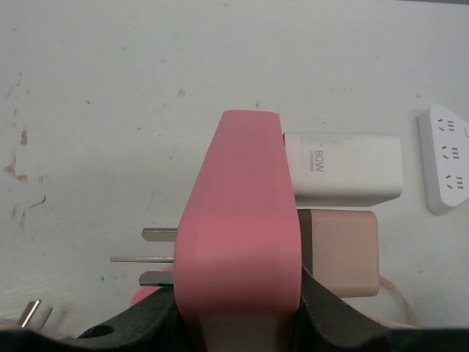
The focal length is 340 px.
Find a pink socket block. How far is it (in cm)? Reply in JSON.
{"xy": [239, 223], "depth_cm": 8.7}
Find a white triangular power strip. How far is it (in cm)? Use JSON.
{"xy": [459, 156], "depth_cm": 44.0}
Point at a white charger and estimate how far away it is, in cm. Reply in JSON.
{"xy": [345, 169], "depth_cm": 15.6}
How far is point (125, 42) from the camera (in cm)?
38.8
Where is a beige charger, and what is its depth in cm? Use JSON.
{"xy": [338, 252], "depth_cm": 15.4}
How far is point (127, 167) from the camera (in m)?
0.343
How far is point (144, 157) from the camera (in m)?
0.351
